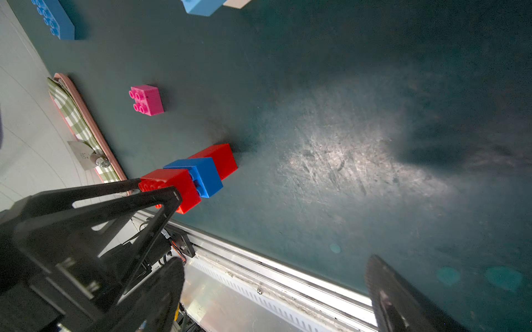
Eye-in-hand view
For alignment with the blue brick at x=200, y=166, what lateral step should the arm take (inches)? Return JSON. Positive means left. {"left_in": 2.5}
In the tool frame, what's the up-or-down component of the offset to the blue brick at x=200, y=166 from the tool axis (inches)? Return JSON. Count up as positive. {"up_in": 0.3}
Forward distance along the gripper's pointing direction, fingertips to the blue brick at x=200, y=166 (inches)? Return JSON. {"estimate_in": 3.6}
